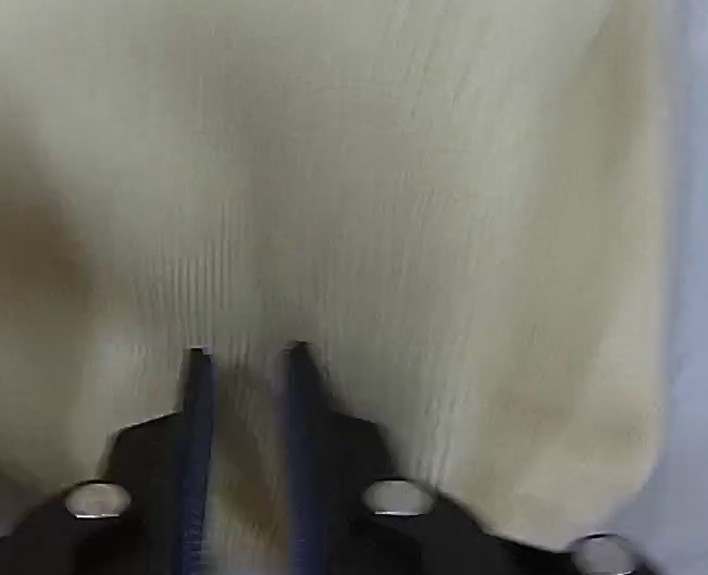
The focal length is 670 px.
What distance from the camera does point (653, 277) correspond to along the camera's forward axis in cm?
16.2

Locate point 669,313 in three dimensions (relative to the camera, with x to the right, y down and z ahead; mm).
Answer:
(89, 9, 176)

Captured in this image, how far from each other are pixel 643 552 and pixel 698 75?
152 mm

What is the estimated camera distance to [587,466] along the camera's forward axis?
15.4 cm

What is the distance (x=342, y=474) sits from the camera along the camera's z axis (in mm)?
91

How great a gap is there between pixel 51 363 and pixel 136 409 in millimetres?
22

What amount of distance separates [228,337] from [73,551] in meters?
0.07

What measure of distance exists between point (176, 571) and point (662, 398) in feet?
0.46

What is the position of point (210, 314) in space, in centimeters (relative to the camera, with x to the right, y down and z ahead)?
(-2.9, 0.6, 13.4)

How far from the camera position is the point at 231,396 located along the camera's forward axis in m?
0.13

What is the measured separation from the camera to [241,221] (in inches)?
5.33

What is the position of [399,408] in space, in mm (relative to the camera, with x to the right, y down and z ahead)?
(9, 24, 130)

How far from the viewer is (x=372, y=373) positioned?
0.13 metres

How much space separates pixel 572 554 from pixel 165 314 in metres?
0.09

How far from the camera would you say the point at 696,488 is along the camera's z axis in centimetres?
16.0

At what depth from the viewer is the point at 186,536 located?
79mm

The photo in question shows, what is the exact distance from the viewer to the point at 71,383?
0.14m
